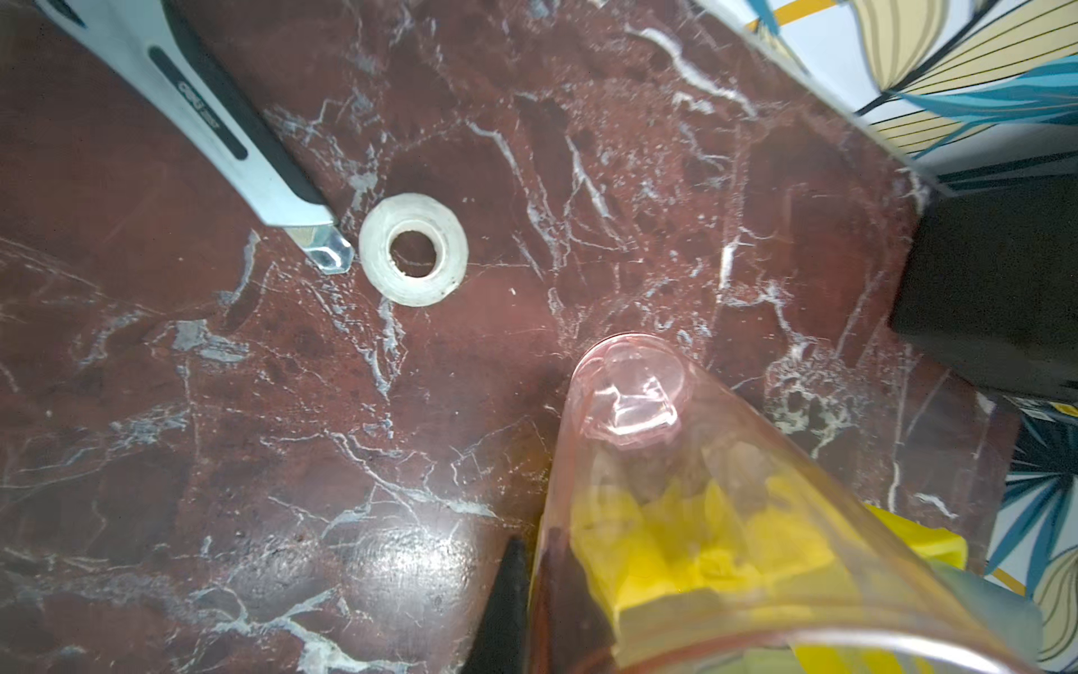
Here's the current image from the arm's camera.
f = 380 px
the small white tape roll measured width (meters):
0.054
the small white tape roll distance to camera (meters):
0.192
